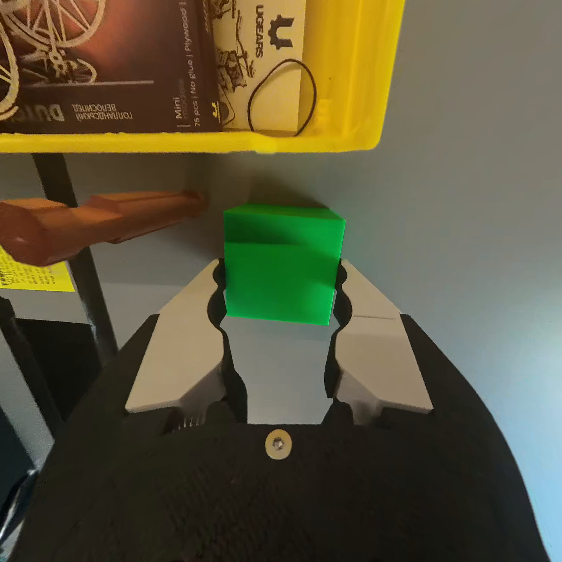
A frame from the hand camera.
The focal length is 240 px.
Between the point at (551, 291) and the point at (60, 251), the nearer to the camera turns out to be the point at (60, 251).
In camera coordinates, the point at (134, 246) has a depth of 19.8 cm.
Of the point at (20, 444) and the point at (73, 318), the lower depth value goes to the point at (73, 318).
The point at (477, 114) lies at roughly 14.3 cm from the camera.
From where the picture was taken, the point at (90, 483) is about 4.8 cm away.
